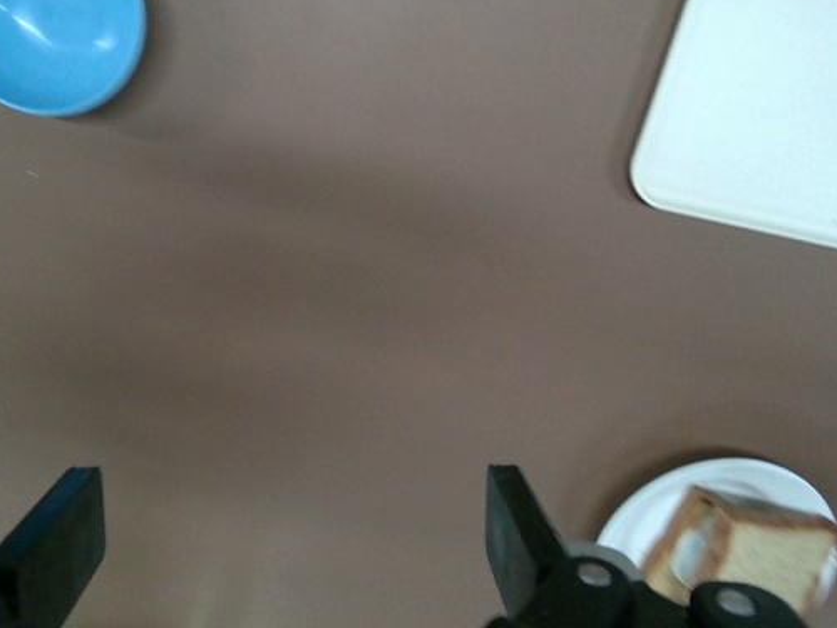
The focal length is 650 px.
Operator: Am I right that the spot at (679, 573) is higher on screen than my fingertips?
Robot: No.
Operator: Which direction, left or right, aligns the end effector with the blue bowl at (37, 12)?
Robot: For the blue bowl at (37, 12), it's left.
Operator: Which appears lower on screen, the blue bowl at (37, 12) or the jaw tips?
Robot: The jaw tips are lower in the image.
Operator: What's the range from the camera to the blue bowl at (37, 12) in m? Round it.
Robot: The camera is 0.45 m from the blue bowl at (37, 12).
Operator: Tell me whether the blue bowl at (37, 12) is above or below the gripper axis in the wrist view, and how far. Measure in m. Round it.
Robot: I'd say 0.19 m up.
